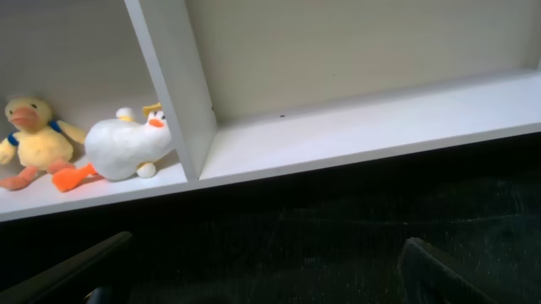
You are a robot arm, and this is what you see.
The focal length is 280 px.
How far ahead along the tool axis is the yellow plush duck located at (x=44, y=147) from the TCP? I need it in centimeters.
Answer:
Estimated 26.7 centimeters.
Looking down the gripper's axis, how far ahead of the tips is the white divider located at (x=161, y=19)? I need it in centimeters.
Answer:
Approx. 24.0 centimeters.
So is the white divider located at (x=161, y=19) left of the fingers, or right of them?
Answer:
Looks like left.
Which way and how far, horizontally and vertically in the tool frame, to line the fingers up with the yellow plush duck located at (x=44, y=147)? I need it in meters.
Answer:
The gripper should go 0.322 meters to the left and 0.101 meters down.
